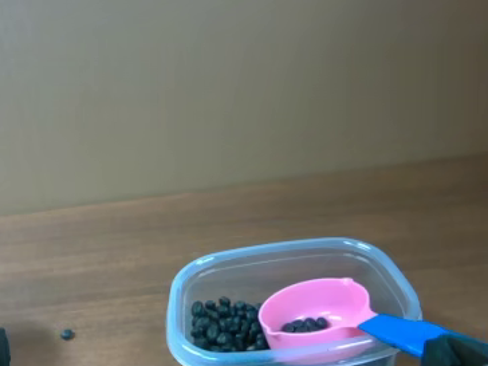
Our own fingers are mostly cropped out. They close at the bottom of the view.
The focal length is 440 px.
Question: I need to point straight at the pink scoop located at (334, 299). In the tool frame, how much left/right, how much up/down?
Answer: 82 mm right / 128 mm down

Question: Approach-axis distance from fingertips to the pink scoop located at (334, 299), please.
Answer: 187 mm

